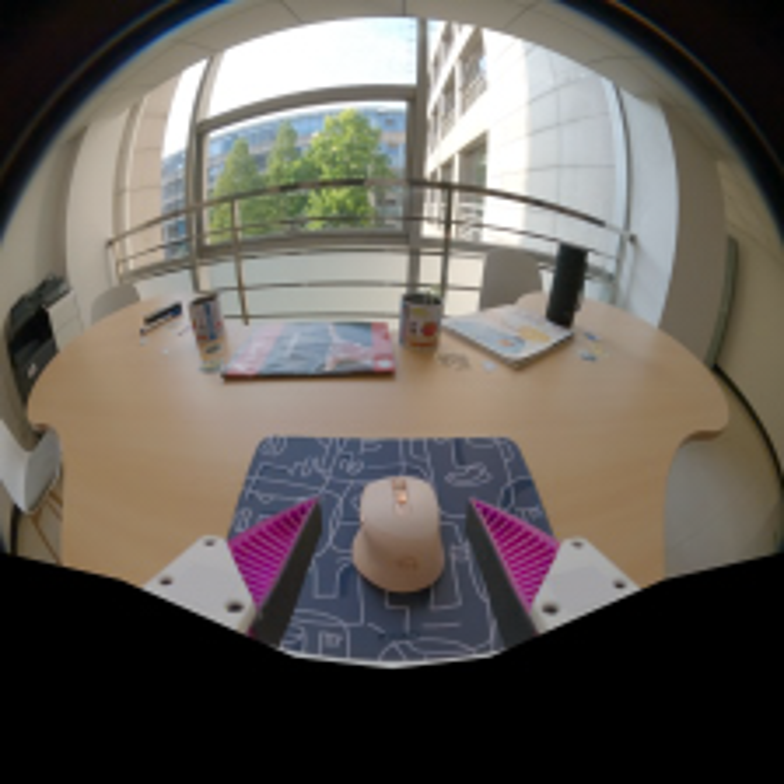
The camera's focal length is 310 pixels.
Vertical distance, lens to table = 25 cm.
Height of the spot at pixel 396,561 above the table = 4 cm.
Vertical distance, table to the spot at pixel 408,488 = 4 cm.
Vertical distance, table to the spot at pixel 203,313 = 6 cm.
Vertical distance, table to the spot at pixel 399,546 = 5 cm.
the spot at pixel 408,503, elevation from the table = 5 cm.
